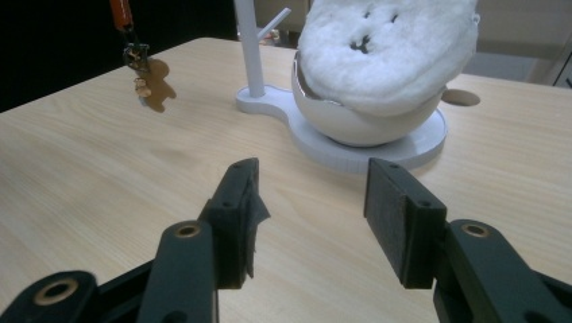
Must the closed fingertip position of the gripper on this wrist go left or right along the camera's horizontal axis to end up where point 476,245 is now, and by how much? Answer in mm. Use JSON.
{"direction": "right", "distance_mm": 32}

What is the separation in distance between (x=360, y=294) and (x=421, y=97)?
132 millimetres

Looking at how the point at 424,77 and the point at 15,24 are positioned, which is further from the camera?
the point at 15,24

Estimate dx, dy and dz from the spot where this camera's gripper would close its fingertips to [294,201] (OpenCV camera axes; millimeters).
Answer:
(-1, 27, 137)

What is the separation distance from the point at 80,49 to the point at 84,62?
1.28 inches

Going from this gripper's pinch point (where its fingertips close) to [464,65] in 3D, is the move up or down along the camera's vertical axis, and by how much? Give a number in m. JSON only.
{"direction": "up", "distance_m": 0.068}

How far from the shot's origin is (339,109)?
23.2cm

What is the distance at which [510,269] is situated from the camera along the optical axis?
0.184 ft

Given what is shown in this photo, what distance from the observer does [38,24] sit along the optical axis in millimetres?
629

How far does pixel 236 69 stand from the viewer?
0.498m

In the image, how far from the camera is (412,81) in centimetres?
18.7

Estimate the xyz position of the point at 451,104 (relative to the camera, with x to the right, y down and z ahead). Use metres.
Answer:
(0.218, -0.075, 0.384)

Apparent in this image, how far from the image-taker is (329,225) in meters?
0.226

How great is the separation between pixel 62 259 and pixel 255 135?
0.671ft

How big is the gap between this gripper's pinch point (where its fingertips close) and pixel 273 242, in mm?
120

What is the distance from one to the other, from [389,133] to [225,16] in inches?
43.28

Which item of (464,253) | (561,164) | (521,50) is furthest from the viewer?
(521,50)

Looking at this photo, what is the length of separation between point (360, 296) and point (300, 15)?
183.3 centimetres

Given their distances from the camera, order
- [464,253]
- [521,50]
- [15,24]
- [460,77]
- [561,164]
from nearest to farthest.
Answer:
[464,253], [561,164], [460,77], [15,24], [521,50]

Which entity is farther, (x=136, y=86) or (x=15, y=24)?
(x=15, y=24)

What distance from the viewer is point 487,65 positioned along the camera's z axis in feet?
6.162

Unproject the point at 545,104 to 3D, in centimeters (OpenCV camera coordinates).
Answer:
(31.4, -6.9, 35.1)

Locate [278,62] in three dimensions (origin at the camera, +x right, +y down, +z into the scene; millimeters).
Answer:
(-12, -173, 513)

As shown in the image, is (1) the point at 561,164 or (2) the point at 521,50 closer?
(1) the point at 561,164

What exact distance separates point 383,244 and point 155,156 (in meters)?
0.283

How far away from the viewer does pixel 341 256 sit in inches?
8.03

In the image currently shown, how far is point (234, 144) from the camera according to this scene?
323mm
